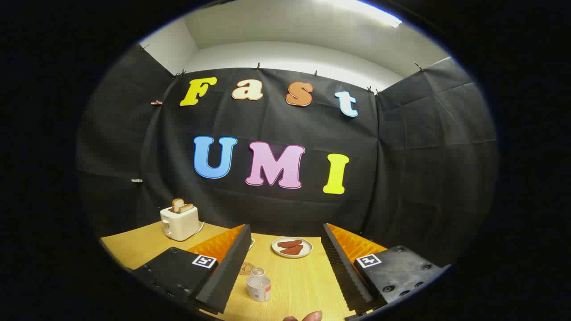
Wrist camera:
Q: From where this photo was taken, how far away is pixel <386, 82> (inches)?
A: 43.0 inches
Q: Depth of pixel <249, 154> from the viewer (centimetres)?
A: 85.0 centimetres
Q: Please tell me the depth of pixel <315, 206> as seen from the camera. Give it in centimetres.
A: 85.8 centimetres
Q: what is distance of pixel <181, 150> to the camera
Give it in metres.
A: 0.806 metres
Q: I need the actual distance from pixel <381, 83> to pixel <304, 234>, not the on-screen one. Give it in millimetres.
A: 1777 millimetres
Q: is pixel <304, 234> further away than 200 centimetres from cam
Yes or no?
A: no
